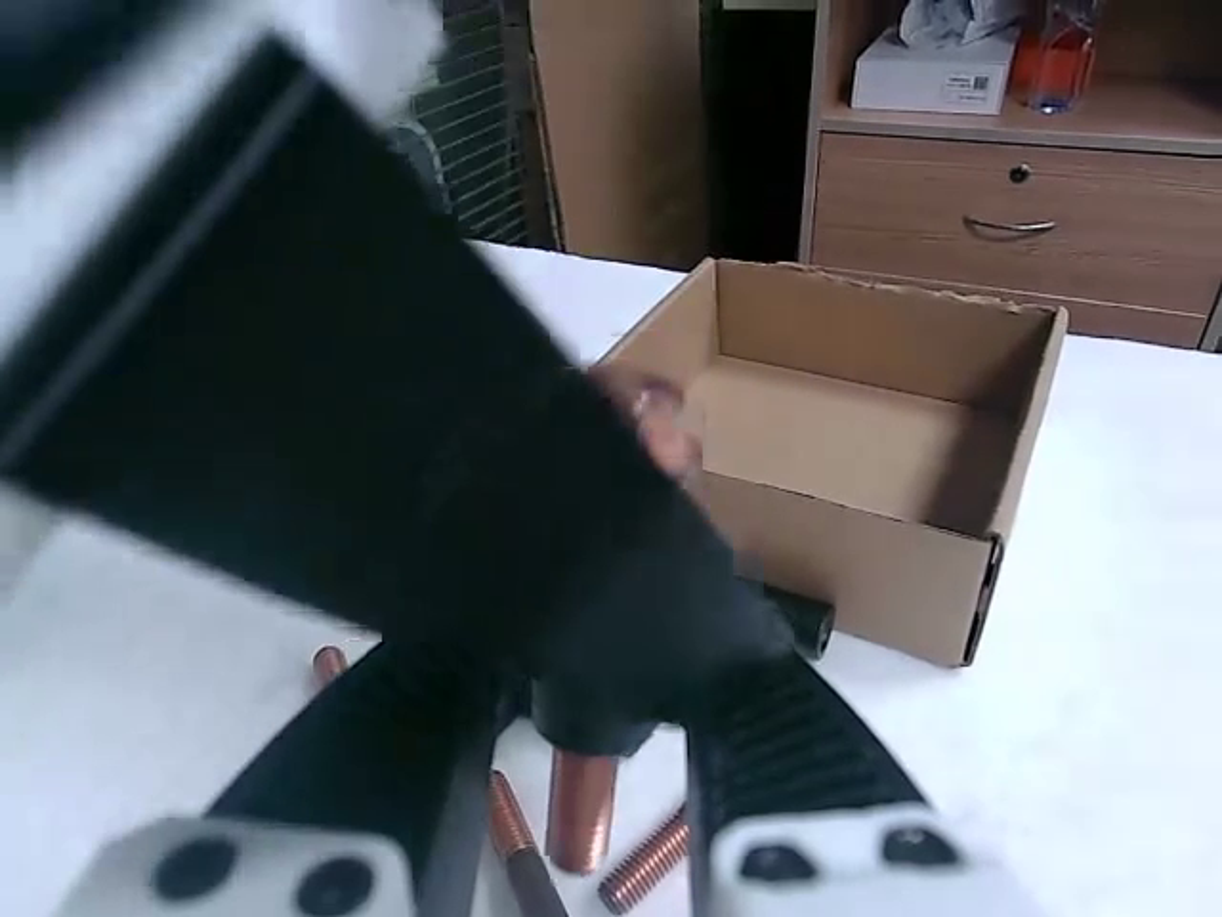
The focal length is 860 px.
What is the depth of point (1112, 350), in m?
0.406
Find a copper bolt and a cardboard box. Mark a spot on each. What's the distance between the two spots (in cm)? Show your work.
Copper bolt: at (583, 782), depth ≈ 13.7 cm
Cardboard box: at (871, 415), depth ≈ 37.4 cm
Offset across the image ≈ 13.3 cm
Depth offset = 37.4 - 13.7 = 23.7 cm
Straight-line distance = √(offset across the image² + depth offset²) = √(13.3² + 23.7²) = 27.2 cm
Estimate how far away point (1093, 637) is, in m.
0.271
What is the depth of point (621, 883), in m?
0.209
